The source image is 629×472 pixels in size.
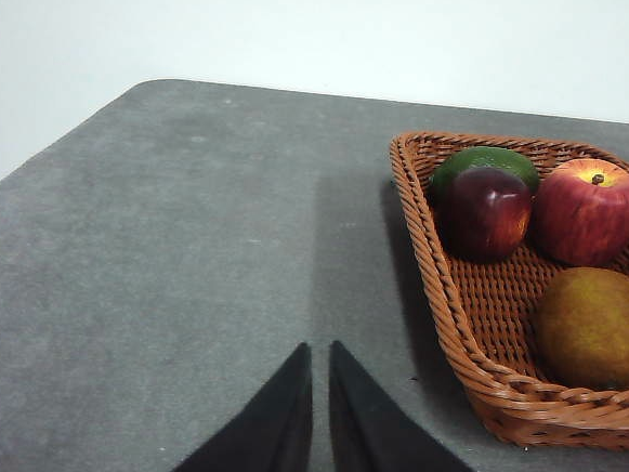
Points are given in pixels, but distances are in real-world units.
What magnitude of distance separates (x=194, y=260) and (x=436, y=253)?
0.563 feet

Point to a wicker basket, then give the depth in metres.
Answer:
(459,337), 0.215 metres

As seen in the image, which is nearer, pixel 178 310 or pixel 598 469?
pixel 598 469

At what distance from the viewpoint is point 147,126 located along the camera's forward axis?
0.561 meters

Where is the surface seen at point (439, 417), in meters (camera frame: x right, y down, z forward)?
(0.063, 0.093, 0.250)

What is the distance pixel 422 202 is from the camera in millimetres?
320

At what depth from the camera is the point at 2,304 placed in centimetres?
29.7

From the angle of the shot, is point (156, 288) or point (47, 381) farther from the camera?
point (156, 288)

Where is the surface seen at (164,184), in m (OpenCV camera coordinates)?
(-0.135, -0.046, 0.444)

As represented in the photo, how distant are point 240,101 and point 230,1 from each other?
129 mm

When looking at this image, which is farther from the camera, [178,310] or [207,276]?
[207,276]

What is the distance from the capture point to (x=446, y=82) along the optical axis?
2.323 feet

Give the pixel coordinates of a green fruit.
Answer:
(485, 162)

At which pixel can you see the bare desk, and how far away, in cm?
[162,250], 35.7 cm

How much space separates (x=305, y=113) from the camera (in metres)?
0.640

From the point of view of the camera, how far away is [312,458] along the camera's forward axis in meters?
0.228

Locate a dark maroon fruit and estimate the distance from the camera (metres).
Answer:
(488, 210), 0.330 metres

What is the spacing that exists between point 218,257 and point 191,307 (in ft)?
0.187

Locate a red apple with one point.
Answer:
(589, 208)

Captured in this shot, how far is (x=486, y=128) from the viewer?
25.63 inches

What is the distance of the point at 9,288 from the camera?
30.9cm

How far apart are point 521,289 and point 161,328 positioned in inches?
9.27

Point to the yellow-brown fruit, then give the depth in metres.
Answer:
[600, 327], 0.242 metres
